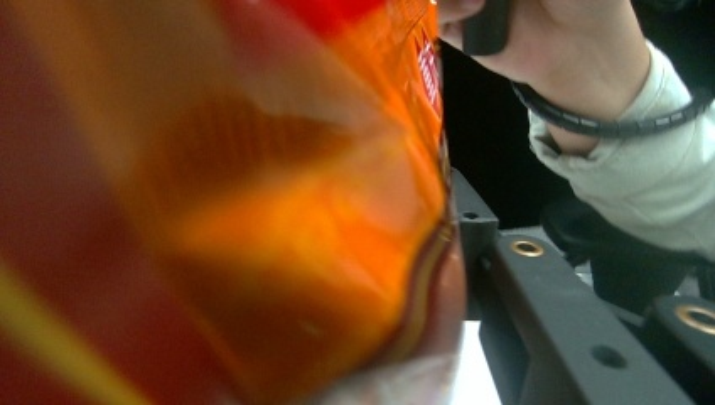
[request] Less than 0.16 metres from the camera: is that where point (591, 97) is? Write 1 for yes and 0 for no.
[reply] 0
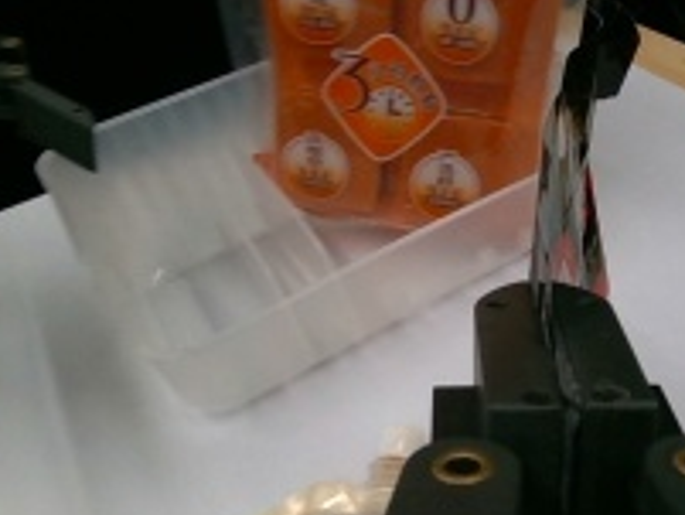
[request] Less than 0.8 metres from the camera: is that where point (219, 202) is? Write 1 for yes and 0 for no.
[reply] 1
